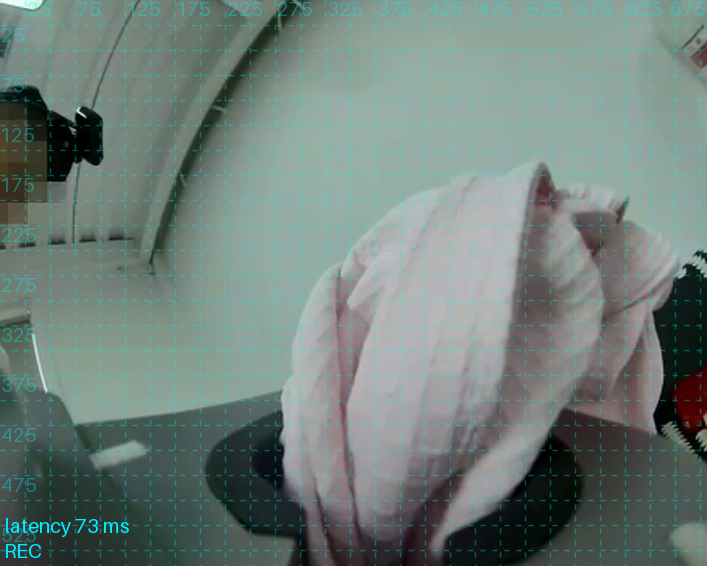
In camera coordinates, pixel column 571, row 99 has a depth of 47.2 cm.
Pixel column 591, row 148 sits 47.7 cm from the camera.
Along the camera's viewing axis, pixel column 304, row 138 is 103.3 cm out.
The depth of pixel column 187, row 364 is 207.6 cm.
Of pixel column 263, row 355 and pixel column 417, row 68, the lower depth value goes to pixel column 417, row 68.
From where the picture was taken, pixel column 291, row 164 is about 109.2 cm away.
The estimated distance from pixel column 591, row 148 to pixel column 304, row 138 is 114.4 cm.
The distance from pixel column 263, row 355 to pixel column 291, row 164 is 104.7 cm.
